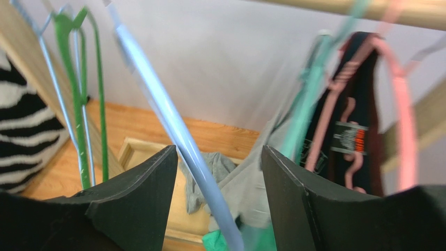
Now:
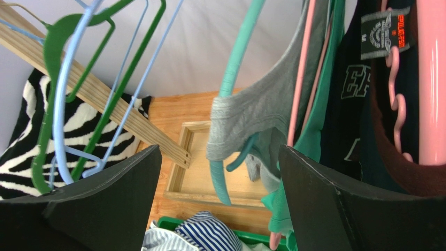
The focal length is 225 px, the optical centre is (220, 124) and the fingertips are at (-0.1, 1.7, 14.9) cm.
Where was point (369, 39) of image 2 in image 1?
[340, 138]
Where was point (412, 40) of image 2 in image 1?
[368, 150]
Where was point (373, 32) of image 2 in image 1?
[342, 134]
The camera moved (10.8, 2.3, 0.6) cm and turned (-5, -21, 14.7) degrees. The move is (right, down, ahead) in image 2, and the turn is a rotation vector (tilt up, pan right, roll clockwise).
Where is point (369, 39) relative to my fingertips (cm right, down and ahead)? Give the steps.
Match in image 1: (340, 138)
Lens distortion: small
With the camera's turn undone = (340, 138) rotated by (5, 21, -14.7) degrees = (476, 65)
Shift in x = 476 - 369 = 107 px
Pixels from centre = 476 - 220 = 256 px
Depth = (focal length * move right - pixels from centre * move ahead) / shift = (225 * 10.8 - 256 * 0.6) / 107 = (2430 - 153.6) / 107 = 2276.4 / 107 = 21.3 cm
Right of the camera: about 14.3 cm
Down from the camera: about -8.1 cm
From the fingertips = (right, down, depth) - fingertips = (14.3, -8.1, 21.3) - (-0.1, 1.7, 14.9) = (14.4, -9.8, 6.4) cm
If I closed now, would that point be between the fingertips? no
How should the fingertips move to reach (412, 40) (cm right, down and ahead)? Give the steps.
Match in image 1: (368, 150)
Lens distortion: small
With the camera's turn undone = (368, 150) rotated by (5, 21, -14.7) degrees = (533, 68)
Shift in x = 533 - 412 = 121 px
Pixels from centre = 533 - 220 = 313 px
Depth = (focal length * move right - pixels from centre * move ahead) / shift = (225 * 10.8 - 313 * 0.6) / 121 = (2430 - 187.8) / 121 = 2242.2 / 121 = 18.5 cm
Right of the camera: about 16.0 cm
Down from the camera: about -7.0 cm
From the fingertips = (right, down, depth) - fingertips = (16.0, -7.0, 18.5) - (-0.1, 1.7, 14.9) = (16.1, -8.7, 3.6) cm
If I closed now, would that point be between the fingertips? no
